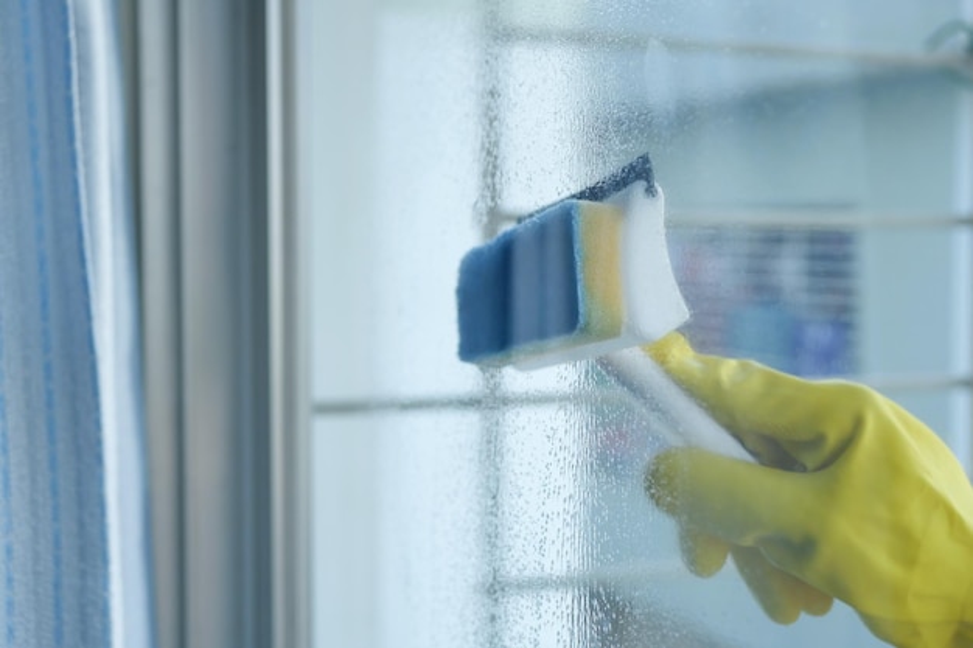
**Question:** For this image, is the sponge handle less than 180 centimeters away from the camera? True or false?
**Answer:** true

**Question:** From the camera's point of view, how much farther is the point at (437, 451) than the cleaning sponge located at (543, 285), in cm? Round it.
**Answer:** 24

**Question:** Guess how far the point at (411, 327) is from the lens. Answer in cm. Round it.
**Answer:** 129

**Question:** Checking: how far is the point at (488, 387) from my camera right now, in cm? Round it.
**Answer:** 110

